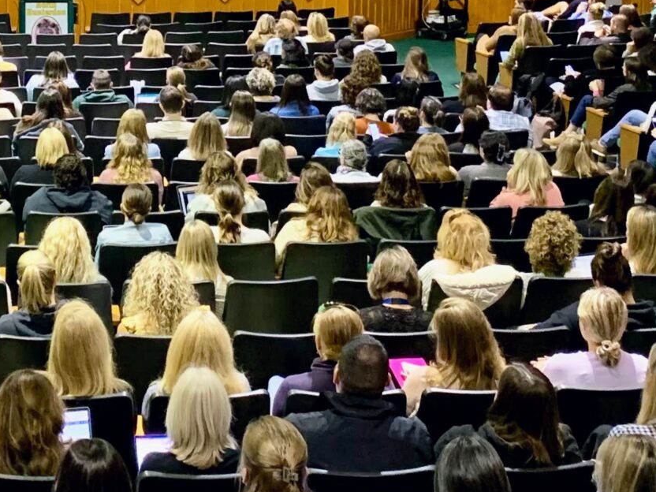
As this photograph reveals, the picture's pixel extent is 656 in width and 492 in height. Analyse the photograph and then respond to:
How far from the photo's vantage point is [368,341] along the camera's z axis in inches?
212

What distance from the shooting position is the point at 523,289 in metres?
7.71

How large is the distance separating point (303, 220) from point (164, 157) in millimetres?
2788

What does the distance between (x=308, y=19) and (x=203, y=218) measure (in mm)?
8738

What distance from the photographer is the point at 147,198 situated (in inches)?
316

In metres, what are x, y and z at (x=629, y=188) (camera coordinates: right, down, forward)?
(1.37, -0.26, 8.74)

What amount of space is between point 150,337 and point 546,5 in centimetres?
1441

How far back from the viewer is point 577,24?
58.2ft

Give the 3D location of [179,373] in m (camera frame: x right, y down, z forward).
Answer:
(-0.46, 0.40, 5.77)

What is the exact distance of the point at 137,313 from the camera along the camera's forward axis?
6.62 metres

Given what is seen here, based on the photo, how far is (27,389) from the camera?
4.97 m

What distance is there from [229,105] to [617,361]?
6367mm

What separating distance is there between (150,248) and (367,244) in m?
0.95

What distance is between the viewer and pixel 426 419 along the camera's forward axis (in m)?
5.88

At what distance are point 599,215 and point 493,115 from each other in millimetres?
3631

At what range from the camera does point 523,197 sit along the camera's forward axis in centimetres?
929

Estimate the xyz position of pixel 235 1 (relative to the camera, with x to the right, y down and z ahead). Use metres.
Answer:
(-0.99, -2.63, 19.90)

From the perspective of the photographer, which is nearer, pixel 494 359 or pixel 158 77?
pixel 494 359

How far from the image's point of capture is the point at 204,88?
46.1 ft
